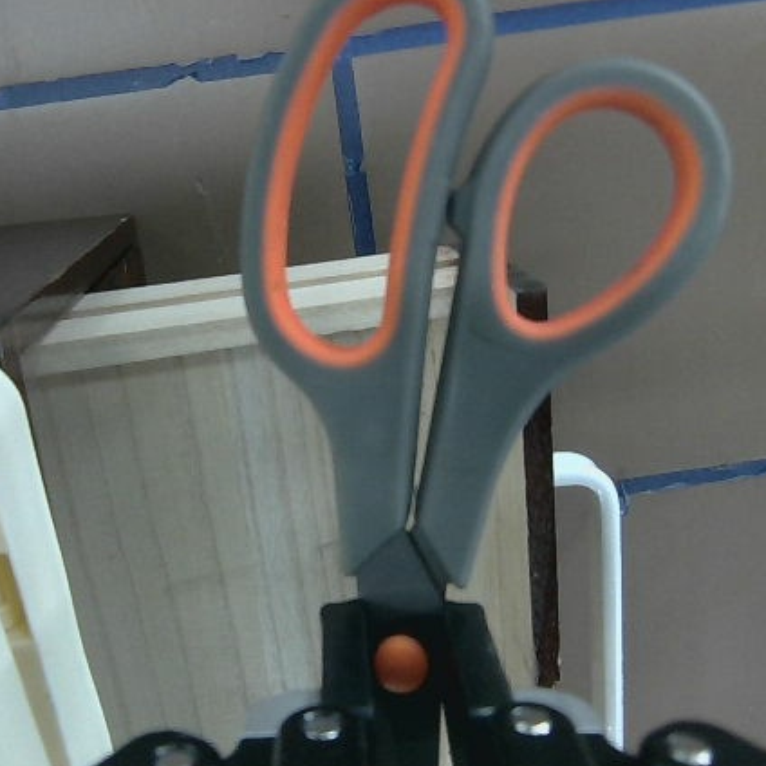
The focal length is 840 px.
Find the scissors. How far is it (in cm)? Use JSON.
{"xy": [503, 360], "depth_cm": 13.9}
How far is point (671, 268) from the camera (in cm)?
13.4
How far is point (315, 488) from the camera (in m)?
0.307
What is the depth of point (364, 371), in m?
0.139
